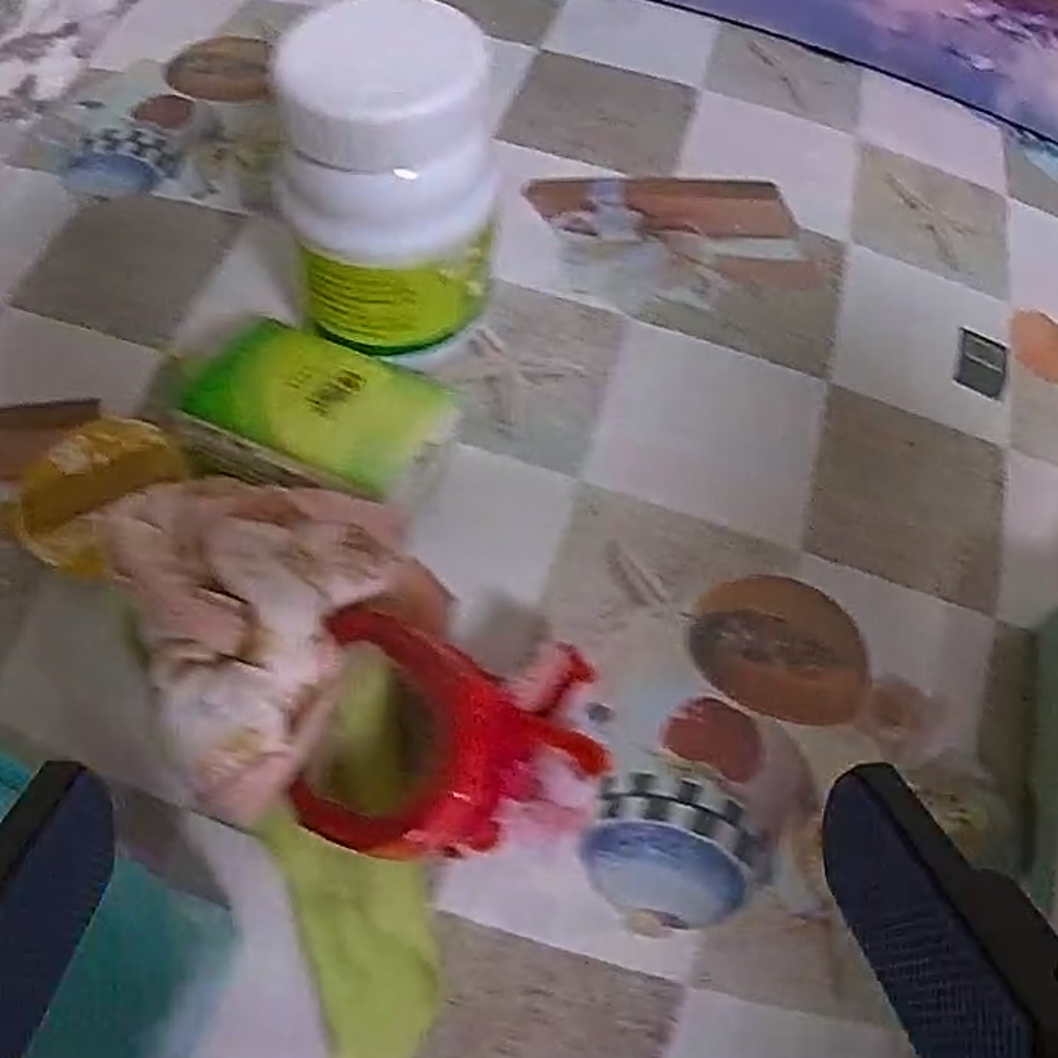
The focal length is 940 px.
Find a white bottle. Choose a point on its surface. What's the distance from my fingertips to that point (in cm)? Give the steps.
Where the fingertips would meet: at (460, 759), depth ~ 13.1 cm
White bottle: at (385, 177), depth ~ 20.6 cm
Ahead = object depth - fingertip depth = 20.6 - 13.1 = 7.5 cm
Right of the fingertips ~ -1.7 cm
Down from the fingertips ~ -11.2 cm
Straight-line distance = sqrt(ahead**2 + right**2 + down**2) = sqrt(7.5**2 + (-1.7)**2 + (-11.2)**2) = 13.6 cm
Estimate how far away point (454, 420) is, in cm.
25.9
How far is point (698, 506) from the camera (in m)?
0.261
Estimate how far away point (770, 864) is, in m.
0.219
